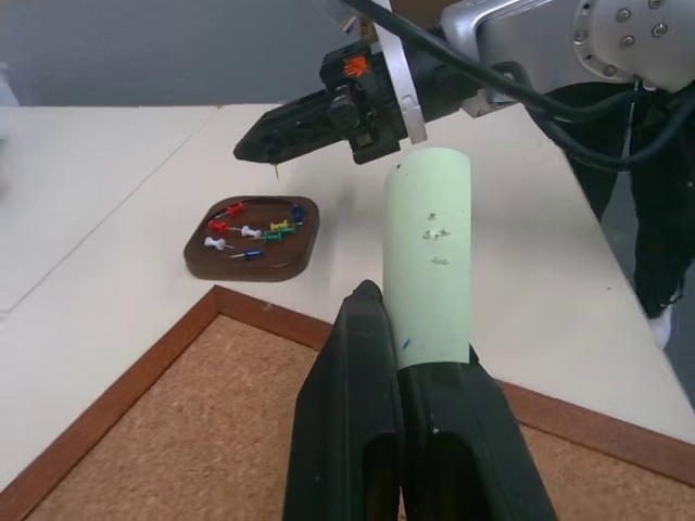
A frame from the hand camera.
checking depth order, the surface at (156, 166) or the green note @ (429, 255) nearer the camera?
A) the surface at (156, 166)
B) the green note @ (429, 255)
Answer: B
Estimate the distance between the camera and the surface at (99, 399).
A) 8.1 cm
B) 20.3 cm
C) 5.1 cm
D) 12.8 cm
Answer: B
Guess how far the surface at (647, 102) is from the lens.
A) 21.5 cm
B) 13.9 cm
Answer: A
Am I right that the surface at (254, 450) is closer to the camera than the surface at (351, 80), or not?
A) Yes
B) No
Answer: A
How far would I have to move to get from the green note @ (429, 255) to the surface at (156, 166) in a straight line?
A) 73.5 cm
B) 42.0 cm
Answer: B
Does the surface at (593, 39) lie beyond 40 cm of the camera?
A) Yes
B) No
Answer: B
Looking at this photo, what's the depth of the surface at (552, 421)?
A) 2.4 cm
B) 9.2 cm
C) 4.7 cm
D) 18.1 cm
Answer: D
